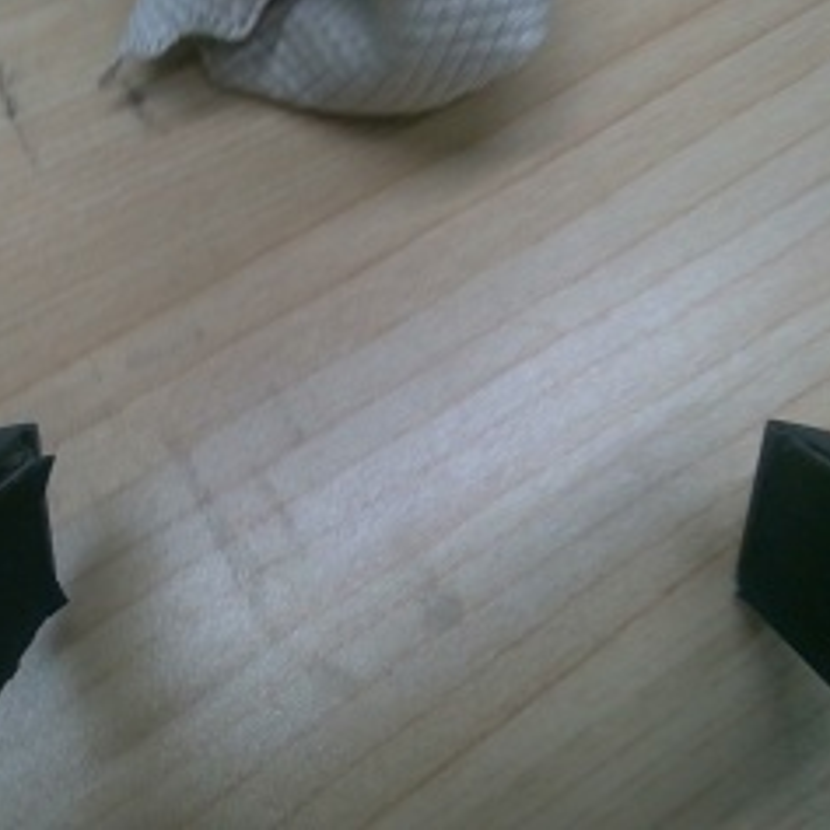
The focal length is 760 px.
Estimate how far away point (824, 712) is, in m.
0.093
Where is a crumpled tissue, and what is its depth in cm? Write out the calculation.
Pixel: (358, 43)
Edges: (117, 52), (530, 52)
Apparent span = 530 - 117 = 413 px
True span ≈ 7.4 cm
Depth = focal length * true span / apparent span = 760 * 7.4 / 413 = 13.6 cm
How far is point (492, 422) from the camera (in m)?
0.110
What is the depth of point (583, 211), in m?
0.122
